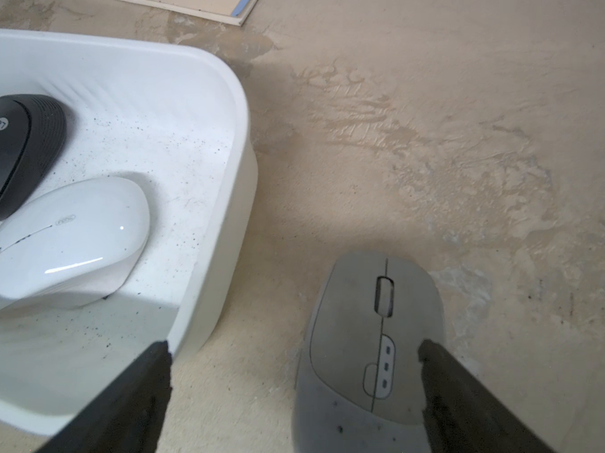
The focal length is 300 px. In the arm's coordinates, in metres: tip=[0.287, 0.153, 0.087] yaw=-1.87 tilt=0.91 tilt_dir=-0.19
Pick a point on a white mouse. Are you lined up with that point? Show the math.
White mouse: at (60, 256)
Where the gripper would land if lowered vertically: (308, 357)
Error right in the image ~ -0.143 m
Error up in the image ~ 0.046 m
Image right, in the arm's axes = (cos(yaw), sin(yaw)) = (cos(-1.87), sin(-1.87)) = (-0.295, -0.956)
Image up, in the arm's axes = (-sin(yaw), cos(yaw)) = (0.956, -0.295)
Move = error right * image right + error up * image up = -0.143 * (-0.295, -0.956) + 0.046 * (0.956, -0.295) = (0.086, 0.123) m
Goal = tip + move = (0.287, 0.153) + (0.086, 0.123) = (0.373, 0.276) m
Length of the move = sqrt(0.086**2 + 0.123**2) = 0.150 m
Lined up (within 0.02 m)? 0.150 >= 0.02, so no
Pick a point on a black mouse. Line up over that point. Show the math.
Black mouse: at (13, 143)
Where the gripper would land if lowered vertically: (308, 357)
Error right in the image ~ -0.205 m
Error up in the image ~ 0.120 m
Image right, in the arm's axes = (cos(yaw), sin(yaw)) = (cos(-1.87), sin(-1.87)) = (-0.295, -0.956)
Image up, in the arm's axes = (-sin(yaw), cos(yaw)) = (0.956, -0.295)
Move = error right * image right + error up * image up = -0.205 * (-0.295, -0.956) + 0.120 * (0.956, -0.295) = (0.175, 0.161) m
Goal = tip + move = (0.287, 0.153) + (0.175, 0.161) = (0.462, 0.314) m
Length of the move = sqrt(0.175**2 + 0.161**2) = 0.238 m
Already lined up (within 0.02 m)? 0.238 >= 0.02, so no
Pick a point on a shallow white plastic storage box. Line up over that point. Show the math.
Shallow white plastic storage box: at (155, 100)
Where the gripper would land if lowered vertically: (308, 357)
Error right in the image ~ -0.104 m
Error up in the image ~ 0.144 m
Image right, in the arm's axes = (cos(yaw), sin(yaw)) = (cos(-1.87), sin(-1.87)) = (-0.295, -0.956)
Image up, in the arm's axes = (-sin(yaw), cos(yaw)) = (0.956, -0.295)
Move = error right * image right + error up * image up = -0.104 * (-0.295, -0.956) + 0.144 * (0.956, -0.295) = (0.168, 0.057) m
Goal = tip + move = (0.287, 0.153) + (0.168, 0.057) = (0.455, 0.210) m
Length of the move = sqrt(0.168**2 + 0.057**2) = 0.177 m
Already lined up (within 0.02 m)? 0.177 >= 0.02, so no
